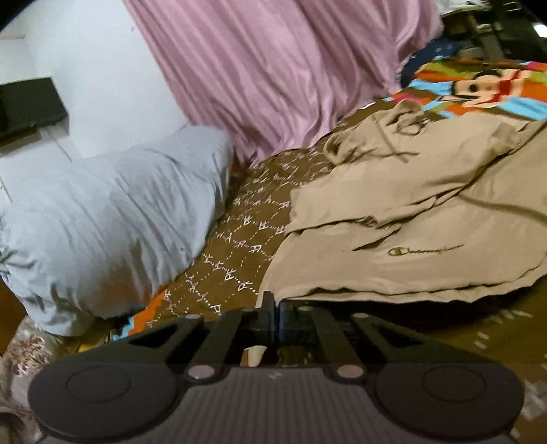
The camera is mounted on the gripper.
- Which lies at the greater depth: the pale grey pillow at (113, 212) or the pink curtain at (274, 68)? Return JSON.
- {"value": "pink curtain"}
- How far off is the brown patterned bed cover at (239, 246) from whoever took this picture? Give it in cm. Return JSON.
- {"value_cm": 56.5}
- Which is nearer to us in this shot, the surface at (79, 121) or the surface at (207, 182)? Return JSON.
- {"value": "surface at (207, 182)"}
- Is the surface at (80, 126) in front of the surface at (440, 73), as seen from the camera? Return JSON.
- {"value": false}
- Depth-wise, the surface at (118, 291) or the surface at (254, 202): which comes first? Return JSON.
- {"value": "surface at (118, 291)"}
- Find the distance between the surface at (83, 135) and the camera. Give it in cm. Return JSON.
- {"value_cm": 127.0}
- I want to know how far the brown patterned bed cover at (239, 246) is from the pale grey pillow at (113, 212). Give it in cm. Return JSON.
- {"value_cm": 33.6}
